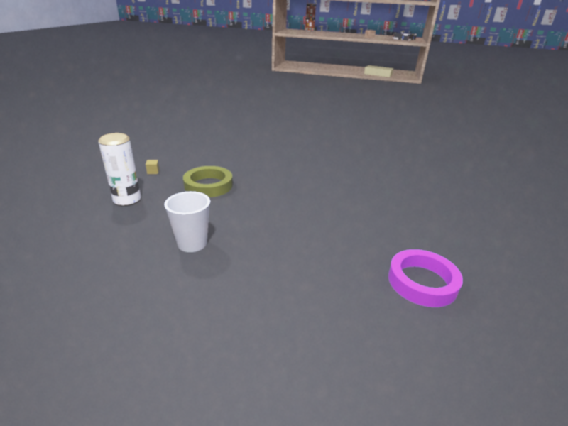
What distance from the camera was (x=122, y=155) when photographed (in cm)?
66.7

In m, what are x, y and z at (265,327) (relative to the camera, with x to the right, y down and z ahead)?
(-0.024, 0.152, 0.478)

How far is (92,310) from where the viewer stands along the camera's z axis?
0.491 m

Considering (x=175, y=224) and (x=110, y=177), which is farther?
(x=110, y=177)

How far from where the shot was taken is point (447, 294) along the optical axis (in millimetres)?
510

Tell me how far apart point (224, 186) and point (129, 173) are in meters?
0.187

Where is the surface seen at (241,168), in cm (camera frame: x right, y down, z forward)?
(-10.6, -10.9, 88.8)

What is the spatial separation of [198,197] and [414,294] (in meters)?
0.373

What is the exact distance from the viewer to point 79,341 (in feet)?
1.472

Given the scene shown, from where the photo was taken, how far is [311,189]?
2.654 ft

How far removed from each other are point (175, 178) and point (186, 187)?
0.078 m

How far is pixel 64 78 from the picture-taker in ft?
5.266

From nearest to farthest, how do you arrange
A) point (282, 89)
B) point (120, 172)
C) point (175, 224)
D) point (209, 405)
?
point (209, 405), point (175, 224), point (120, 172), point (282, 89)

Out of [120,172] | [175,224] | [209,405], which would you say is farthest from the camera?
[120,172]

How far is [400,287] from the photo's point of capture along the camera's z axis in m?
0.535

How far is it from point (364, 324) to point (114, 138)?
54.1 cm

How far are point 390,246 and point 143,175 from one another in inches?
22.37

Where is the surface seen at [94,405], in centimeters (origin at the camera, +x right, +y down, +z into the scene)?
(-20.0, 20.3, 38.2)

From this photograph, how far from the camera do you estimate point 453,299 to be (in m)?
0.526

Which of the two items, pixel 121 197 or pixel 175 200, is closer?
pixel 175 200

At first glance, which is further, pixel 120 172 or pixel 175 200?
pixel 120 172

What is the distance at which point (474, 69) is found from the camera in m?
2.201

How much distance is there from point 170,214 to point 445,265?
436 millimetres
